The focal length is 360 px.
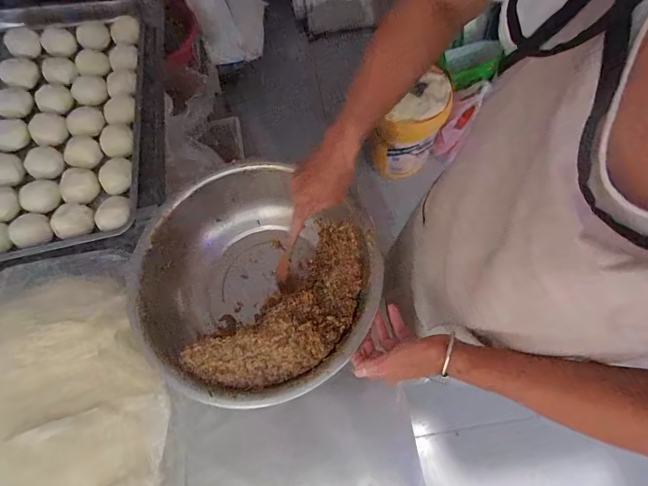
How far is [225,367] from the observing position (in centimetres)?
52.1

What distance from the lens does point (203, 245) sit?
65.8cm

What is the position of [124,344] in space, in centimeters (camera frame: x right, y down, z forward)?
(-31.8, 16.2, 58.0)

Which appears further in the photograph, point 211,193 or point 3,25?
point 3,25

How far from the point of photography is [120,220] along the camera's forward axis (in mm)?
632

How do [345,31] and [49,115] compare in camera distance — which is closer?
[49,115]

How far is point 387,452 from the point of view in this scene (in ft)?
1.866

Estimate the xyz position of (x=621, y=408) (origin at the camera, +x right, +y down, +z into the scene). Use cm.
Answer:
(27.4, 15.3, 33.6)

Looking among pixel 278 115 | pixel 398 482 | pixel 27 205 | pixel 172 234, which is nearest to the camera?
pixel 398 482

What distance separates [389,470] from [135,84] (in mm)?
878

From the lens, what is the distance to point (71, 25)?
84.2cm

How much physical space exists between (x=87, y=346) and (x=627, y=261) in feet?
2.134

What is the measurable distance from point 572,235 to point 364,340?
355mm

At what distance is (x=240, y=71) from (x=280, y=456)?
57.28 inches

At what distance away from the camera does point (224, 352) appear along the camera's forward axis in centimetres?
52.9

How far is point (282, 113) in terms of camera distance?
1.658 meters

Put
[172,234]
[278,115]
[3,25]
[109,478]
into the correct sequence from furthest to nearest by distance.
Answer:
[278,115], [3,25], [172,234], [109,478]

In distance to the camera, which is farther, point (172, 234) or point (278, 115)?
point (278, 115)

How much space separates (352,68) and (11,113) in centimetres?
140.0

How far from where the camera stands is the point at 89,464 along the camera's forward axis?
0.483 meters

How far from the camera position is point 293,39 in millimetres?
1651

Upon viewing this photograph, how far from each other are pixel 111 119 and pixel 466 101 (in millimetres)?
1134

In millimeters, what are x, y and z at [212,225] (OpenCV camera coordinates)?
(-201, -32, 657)
